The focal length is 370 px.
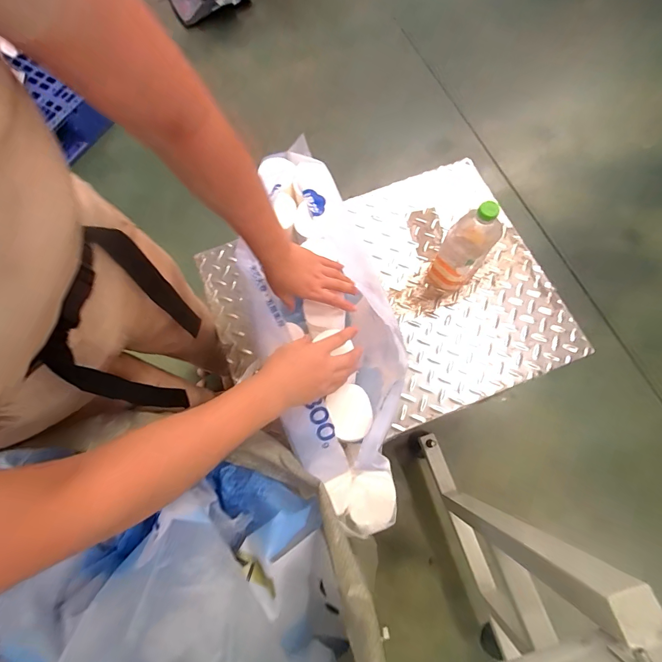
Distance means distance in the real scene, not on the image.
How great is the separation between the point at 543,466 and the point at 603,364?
38.3 centimetres

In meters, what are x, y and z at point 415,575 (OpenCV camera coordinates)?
(0.230, 0.665, 1.023)

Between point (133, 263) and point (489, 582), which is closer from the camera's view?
point (133, 263)

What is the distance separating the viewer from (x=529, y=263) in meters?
0.771

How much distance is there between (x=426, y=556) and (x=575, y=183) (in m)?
1.356

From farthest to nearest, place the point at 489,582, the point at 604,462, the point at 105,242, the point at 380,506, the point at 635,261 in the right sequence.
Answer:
the point at 635,261 > the point at 604,462 > the point at 489,582 > the point at 380,506 > the point at 105,242

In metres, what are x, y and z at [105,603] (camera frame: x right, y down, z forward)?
(-0.204, 0.246, 0.331)

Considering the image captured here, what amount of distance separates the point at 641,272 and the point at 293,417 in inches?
54.86

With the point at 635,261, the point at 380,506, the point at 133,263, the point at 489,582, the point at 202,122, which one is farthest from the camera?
the point at 635,261

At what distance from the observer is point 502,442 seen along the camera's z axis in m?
1.168

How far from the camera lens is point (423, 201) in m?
0.828

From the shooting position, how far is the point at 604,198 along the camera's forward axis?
4.435 ft

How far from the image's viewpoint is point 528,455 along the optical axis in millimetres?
1164

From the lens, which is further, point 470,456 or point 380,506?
point 470,456

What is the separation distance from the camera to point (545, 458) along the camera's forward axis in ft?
3.799

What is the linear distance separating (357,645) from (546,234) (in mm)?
1420

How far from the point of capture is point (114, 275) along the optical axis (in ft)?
1.216

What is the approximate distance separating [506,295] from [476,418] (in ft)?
1.767

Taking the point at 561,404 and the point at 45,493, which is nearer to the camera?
the point at 45,493

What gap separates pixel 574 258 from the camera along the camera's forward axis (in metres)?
1.316

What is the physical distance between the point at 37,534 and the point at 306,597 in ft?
0.985

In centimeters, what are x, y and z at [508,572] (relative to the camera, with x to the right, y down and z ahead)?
(29.5, 40.3, 63.1)

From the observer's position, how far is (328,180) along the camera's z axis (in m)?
0.659
